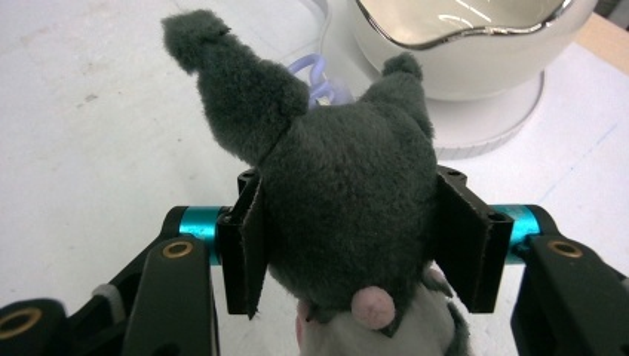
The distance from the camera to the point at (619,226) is 19.7 cm.
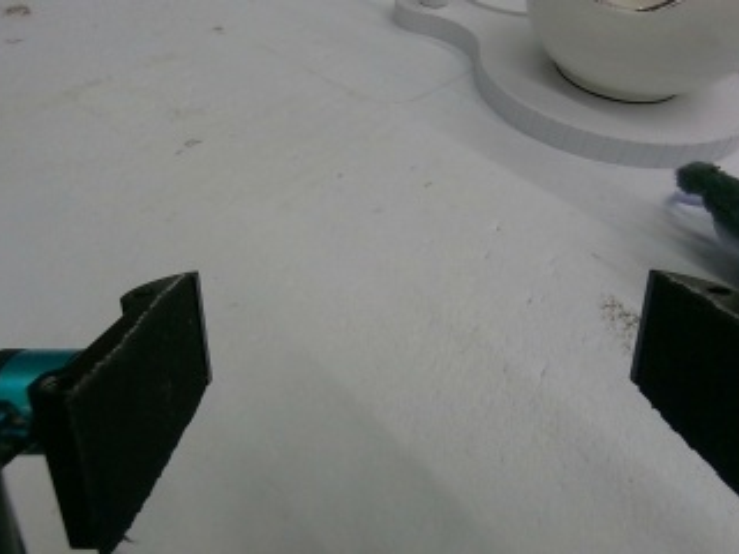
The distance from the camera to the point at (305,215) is 23.0 cm.
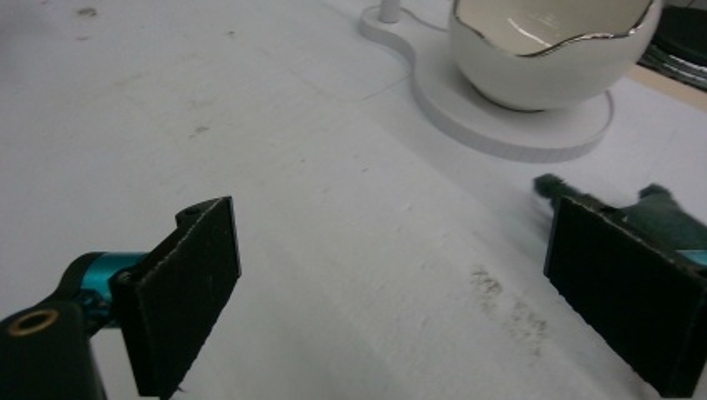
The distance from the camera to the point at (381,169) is 25.5 cm.
